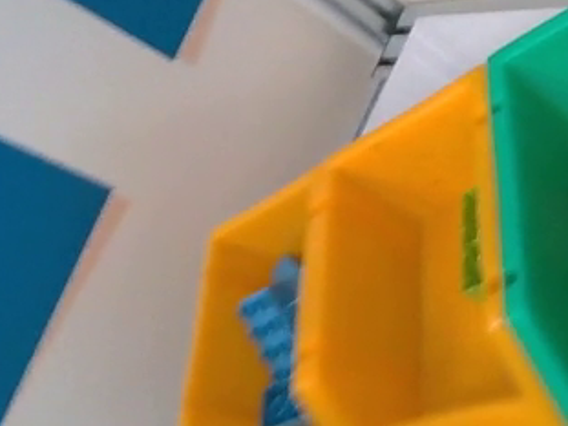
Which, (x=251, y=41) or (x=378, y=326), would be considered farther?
(x=251, y=41)

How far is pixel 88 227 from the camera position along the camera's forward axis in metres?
0.56

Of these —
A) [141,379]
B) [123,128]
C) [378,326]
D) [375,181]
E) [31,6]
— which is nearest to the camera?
[378,326]

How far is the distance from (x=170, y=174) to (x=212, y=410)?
0.677ft

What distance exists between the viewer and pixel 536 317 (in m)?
0.27

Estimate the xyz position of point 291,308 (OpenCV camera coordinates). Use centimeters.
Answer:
(0.5, 6.0, 45.4)

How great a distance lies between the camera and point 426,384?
39.1cm

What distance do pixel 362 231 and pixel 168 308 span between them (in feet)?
0.79

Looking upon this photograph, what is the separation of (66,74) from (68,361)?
0.706 ft

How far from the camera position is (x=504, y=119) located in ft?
1.05

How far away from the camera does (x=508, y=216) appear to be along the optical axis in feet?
0.96

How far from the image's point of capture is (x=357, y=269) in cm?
39.7

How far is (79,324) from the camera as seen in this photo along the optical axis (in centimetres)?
56.3

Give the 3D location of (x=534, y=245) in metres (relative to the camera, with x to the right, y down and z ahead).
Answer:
(0.103, 0.014, 0.288)

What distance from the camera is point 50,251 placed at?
544 mm

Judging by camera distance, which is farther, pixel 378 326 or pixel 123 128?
pixel 123 128

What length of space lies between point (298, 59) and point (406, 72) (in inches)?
4.30

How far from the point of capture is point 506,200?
0.30 meters

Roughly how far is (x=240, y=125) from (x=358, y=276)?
0.24m

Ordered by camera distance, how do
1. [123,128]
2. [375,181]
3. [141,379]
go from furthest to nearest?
[141,379] > [123,128] > [375,181]

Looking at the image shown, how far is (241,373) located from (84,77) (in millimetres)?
243

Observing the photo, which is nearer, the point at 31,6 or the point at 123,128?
the point at 31,6

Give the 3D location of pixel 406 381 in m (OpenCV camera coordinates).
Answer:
(0.067, 0.092, 0.387)
